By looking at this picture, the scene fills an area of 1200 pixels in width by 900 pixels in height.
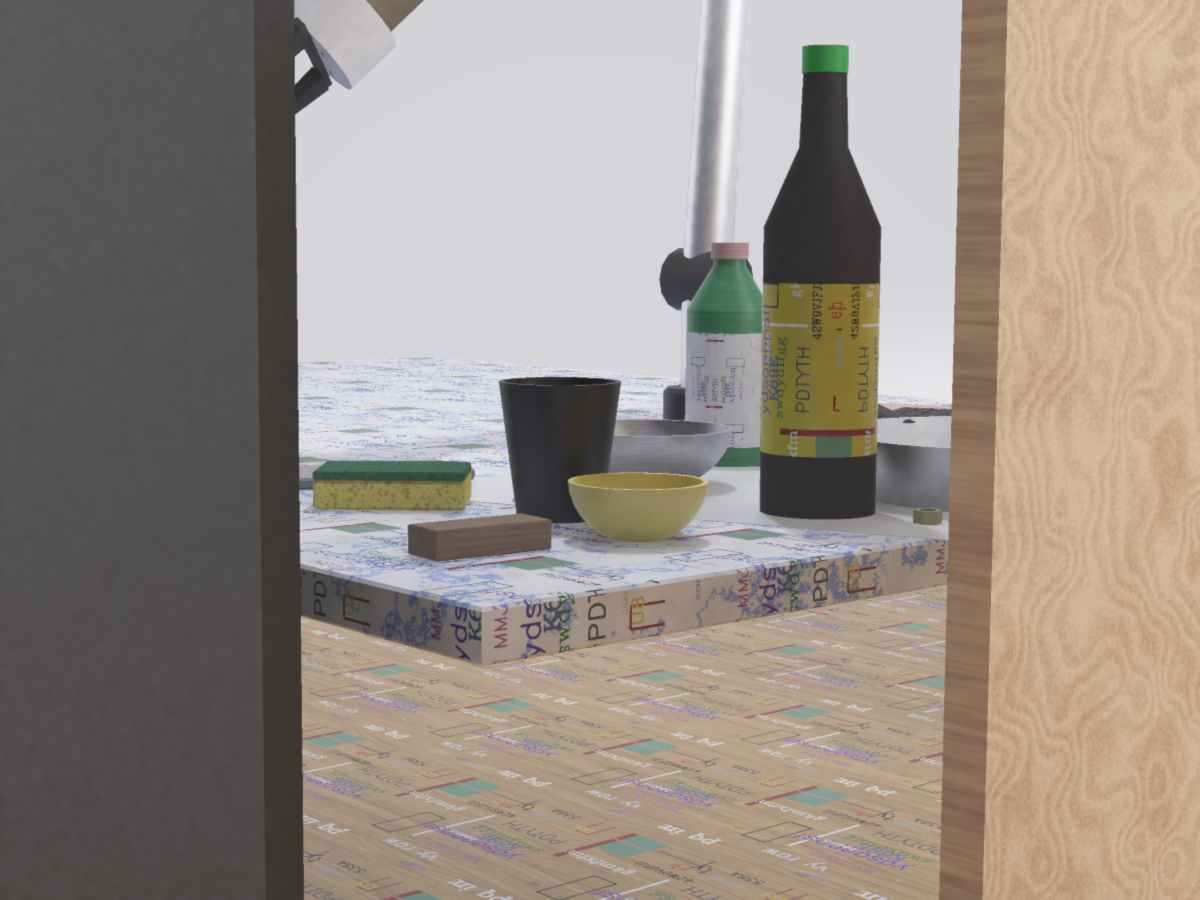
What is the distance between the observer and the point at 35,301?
99.9 centimetres

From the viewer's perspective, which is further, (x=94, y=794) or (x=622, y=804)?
(x=622, y=804)

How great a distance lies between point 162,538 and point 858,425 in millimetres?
499

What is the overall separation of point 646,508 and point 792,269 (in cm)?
20.6

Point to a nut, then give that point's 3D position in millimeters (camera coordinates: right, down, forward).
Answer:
(927,516), at (206, 42, 1222)

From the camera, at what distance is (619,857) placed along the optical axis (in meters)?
2.613

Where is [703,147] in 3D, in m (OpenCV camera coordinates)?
(0.099, -0.288, 1.855)

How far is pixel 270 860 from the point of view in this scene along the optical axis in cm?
86.4

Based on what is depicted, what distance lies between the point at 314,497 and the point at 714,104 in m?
0.741

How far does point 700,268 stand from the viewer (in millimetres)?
1845

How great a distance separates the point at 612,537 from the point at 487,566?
0.372 feet

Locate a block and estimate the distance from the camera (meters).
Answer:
(479,537), 1.092 meters

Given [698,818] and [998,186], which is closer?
[998,186]

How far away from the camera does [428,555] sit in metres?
1.083

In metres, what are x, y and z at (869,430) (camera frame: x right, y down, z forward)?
(0.173, -0.013, 1.252)

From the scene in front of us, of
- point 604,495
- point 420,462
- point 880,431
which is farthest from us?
point 880,431

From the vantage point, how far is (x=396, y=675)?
12.102 ft

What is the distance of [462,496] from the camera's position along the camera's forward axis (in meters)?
1.272

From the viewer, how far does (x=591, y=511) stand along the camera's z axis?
114.0cm
